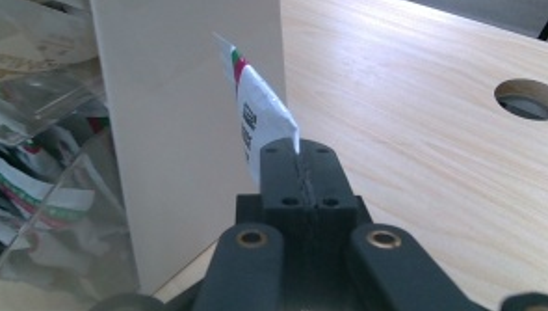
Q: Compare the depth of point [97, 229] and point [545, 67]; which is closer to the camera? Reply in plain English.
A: That would be point [97, 229].
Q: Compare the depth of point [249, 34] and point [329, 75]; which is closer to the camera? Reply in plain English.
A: That would be point [249, 34].
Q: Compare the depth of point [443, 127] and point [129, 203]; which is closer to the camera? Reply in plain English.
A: That would be point [129, 203].
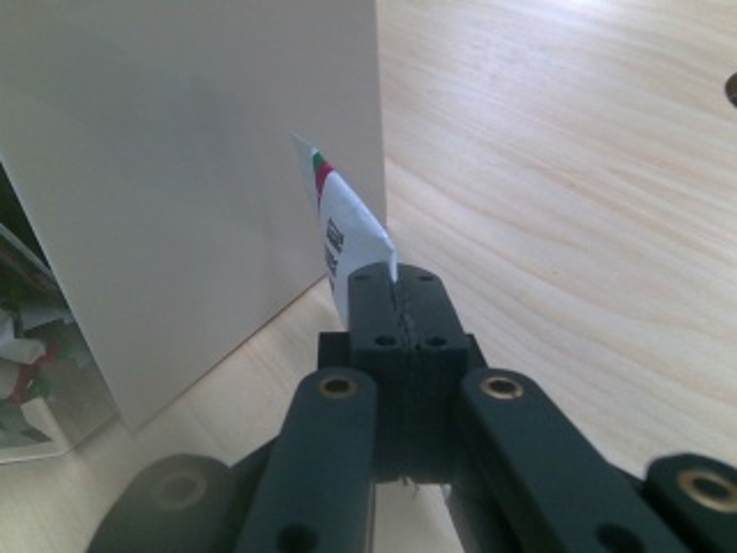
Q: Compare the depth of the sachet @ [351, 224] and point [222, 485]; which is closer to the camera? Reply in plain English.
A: That would be point [222, 485].
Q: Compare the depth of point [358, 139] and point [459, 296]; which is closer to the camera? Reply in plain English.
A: That would be point [358, 139].
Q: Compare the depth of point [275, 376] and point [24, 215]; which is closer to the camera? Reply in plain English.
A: That would be point [24, 215].
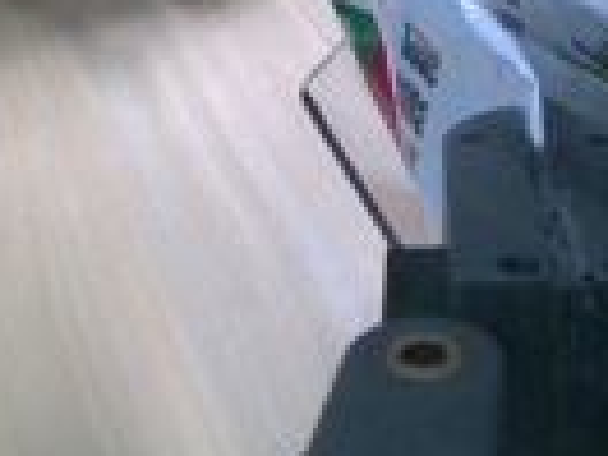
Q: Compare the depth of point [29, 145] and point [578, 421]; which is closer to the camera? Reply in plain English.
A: That would be point [578, 421].
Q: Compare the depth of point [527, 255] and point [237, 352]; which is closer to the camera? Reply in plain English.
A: That would be point [527, 255].
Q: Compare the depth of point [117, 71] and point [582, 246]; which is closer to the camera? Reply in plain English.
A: That would be point [582, 246].
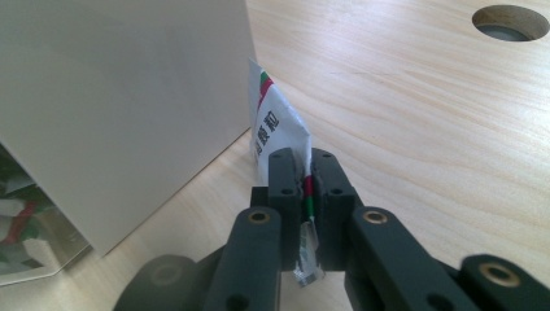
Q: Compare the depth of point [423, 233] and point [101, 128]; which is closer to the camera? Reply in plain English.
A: That would be point [101, 128].
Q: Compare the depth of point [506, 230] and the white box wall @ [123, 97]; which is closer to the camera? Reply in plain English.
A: That would be the white box wall @ [123, 97].
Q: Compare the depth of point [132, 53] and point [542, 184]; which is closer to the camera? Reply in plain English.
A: That would be point [132, 53].
